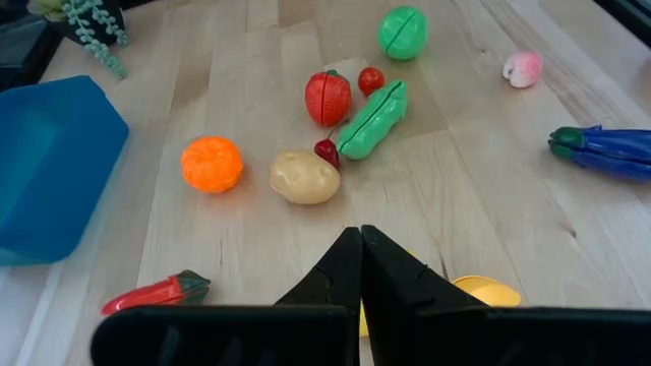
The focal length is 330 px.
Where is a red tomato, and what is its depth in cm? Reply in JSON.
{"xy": [371, 77], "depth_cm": 31.0}
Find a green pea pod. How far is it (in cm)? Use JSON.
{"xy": [382, 111], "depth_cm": 27.4}
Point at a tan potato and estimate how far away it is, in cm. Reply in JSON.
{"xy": [306, 178], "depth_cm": 24.7}
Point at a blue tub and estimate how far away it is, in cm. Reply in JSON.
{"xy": [64, 130], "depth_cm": 29.7}
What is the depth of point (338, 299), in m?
0.062
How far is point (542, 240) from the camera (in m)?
0.217
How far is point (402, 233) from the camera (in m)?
0.241
